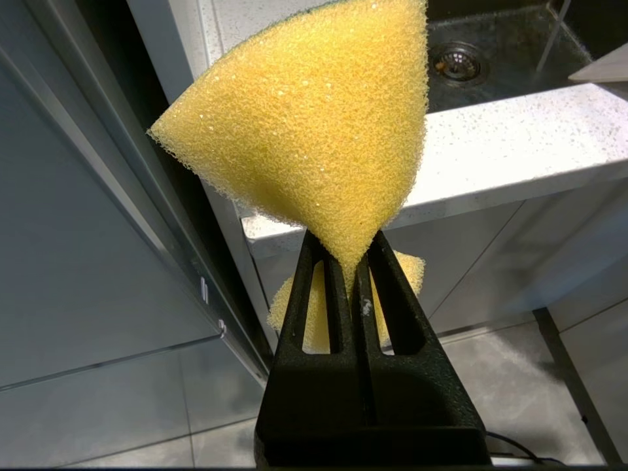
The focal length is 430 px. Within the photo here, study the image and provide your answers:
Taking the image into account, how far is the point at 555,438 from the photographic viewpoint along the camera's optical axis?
3.111 ft

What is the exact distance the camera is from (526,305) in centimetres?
93.4

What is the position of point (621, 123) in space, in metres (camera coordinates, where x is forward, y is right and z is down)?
(0.427, 0.309, -0.112)

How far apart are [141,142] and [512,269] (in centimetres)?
61.6

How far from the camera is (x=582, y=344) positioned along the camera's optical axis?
3.099ft

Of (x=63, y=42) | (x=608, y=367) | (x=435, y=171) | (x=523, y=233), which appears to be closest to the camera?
(x=63, y=42)

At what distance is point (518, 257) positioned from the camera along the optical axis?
632mm

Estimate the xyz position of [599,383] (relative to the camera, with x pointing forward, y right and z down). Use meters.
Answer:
(0.931, 0.631, 0.326)

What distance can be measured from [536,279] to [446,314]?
17.9 cm

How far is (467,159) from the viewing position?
407mm

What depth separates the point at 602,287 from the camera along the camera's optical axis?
83.6cm

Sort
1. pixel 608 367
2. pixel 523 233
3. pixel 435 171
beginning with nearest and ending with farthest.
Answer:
pixel 435 171, pixel 523 233, pixel 608 367

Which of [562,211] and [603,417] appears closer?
[562,211]

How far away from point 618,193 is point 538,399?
680 mm

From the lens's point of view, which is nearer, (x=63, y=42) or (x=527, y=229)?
(x=63, y=42)

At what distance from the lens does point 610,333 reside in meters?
0.86

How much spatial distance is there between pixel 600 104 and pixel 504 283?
379 mm

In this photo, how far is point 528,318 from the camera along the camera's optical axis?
1.07m

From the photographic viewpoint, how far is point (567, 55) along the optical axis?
773 millimetres

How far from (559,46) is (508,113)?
48.8 centimetres

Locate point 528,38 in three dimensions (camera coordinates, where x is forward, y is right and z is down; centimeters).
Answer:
(81.0, 40.9, -37.5)

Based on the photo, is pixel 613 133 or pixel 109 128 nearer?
pixel 109 128

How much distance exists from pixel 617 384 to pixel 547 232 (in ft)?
1.81
